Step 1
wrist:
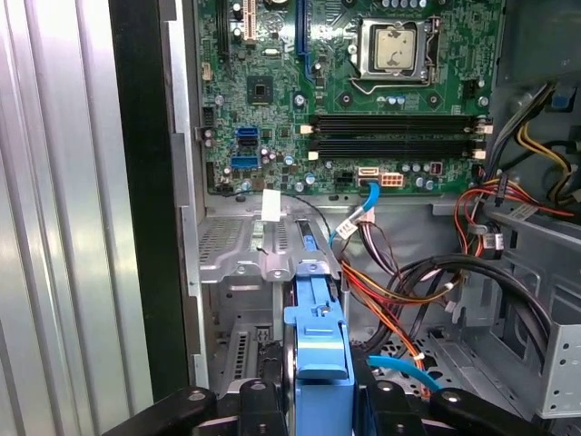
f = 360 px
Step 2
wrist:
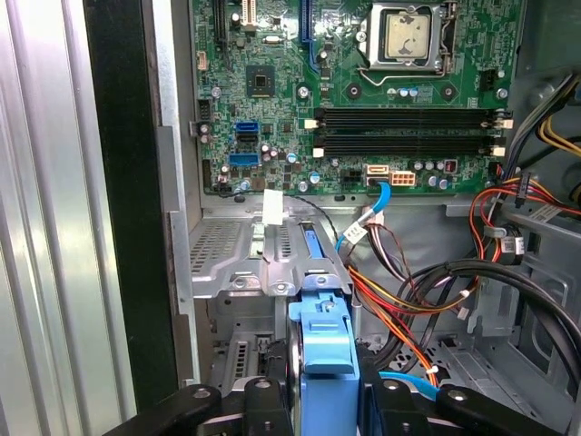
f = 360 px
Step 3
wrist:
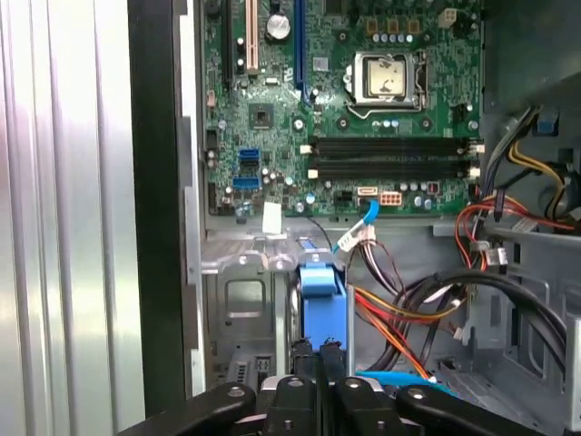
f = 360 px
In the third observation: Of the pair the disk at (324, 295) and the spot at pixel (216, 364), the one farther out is the spot at pixel (216, 364).
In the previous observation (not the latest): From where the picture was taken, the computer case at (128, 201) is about 131 millimeters away.
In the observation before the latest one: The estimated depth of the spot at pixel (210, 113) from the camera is 268 millimeters.
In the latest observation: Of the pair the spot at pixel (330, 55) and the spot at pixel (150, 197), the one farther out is the spot at pixel (330, 55).
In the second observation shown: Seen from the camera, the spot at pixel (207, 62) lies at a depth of 263 millimeters.
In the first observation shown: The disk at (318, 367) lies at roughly 123 millimeters from the camera.
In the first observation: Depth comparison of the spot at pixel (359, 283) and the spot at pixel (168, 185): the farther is the spot at pixel (359, 283).
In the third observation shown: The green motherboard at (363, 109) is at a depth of 316 millimeters.
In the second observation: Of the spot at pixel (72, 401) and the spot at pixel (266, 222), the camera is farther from the spot at pixel (72, 401).
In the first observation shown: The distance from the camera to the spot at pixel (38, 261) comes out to 334 millimeters.
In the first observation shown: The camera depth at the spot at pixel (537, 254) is 256 millimeters.
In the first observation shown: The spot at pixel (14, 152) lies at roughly 311 millimeters from the camera.
